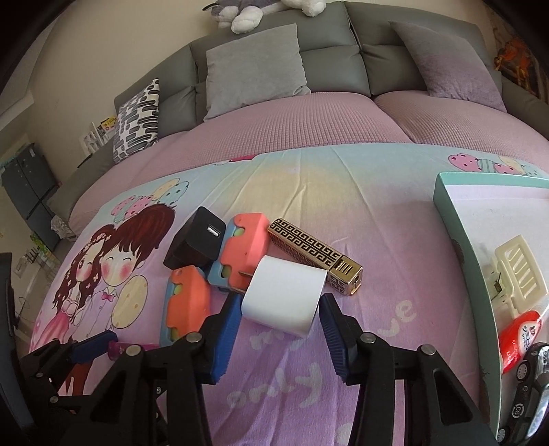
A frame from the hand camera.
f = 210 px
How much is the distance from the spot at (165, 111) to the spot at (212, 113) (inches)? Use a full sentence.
distance from the spot at (165, 111) to the spot at (212, 113) is roughly 16.6 inches
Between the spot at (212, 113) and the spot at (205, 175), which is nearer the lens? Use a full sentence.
Between the spot at (205, 175) and the spot at (212, 113), the lens is nearest to the spot at (205, 175).
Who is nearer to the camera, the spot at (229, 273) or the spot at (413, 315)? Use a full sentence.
Of the spot at (413, 315) and the spot at (229, 273), the one nearer the lens is the spot at (413, 315).
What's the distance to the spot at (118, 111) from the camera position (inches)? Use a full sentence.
The distance between the lens and the spot at (118, 111) is 31.4 inches.
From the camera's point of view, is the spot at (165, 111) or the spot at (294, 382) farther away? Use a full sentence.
Between the spot at (294, 382) and the spot at (165, 111), the greater distance from the camera belongs to the spot at (165, 111).
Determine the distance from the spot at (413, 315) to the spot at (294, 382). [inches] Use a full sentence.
Measured point to point, the spot at (413, 315) and the spot at (294, 382) are 3.3 inches apart.
